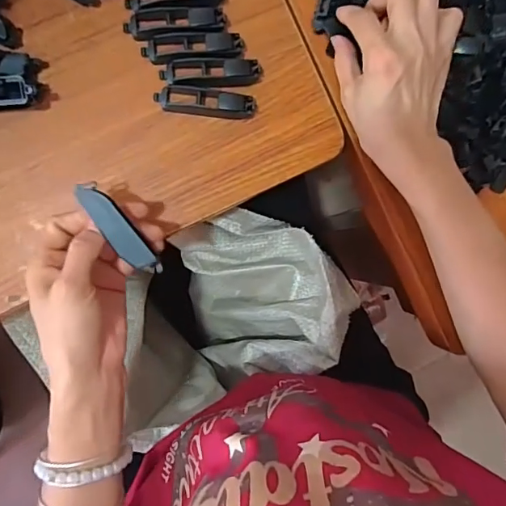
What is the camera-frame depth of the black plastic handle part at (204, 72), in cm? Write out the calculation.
Opposite edges: (158, 72), (263, 72)
True span parallel to the image plane ≈ 8.1 cm
Span in the image = 263 − 158 = 105 px
Focal length ≈ 460 px
Distance = focal length × true span ÷ span in the image = 460 × 8.1 ÷ 105 = 35.5 cm
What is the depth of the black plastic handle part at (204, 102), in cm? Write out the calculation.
Opposite edges: (153, 95), (256, 108)
True span parallel to the image plane ≈ 8.0 cm
Span in the image = √((256 − 153)² + (108 − 95)²) = 104 px
Distance = focal length × true span ÷ span in the image = 460 × 8.0 ÷ 104 = 35.4 cm
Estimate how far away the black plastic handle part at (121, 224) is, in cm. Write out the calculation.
Opposite edges: (83, 183), (154, 272)
True span parallel to the image plane ≈ 7.6 cm
Span in the image = √((154 − 83)² + (272 − 183)²) = 114 px
Distance = focal length × true span ÷ span in the image = 460 × 7.6 ÷ 114 = 30.7 cm
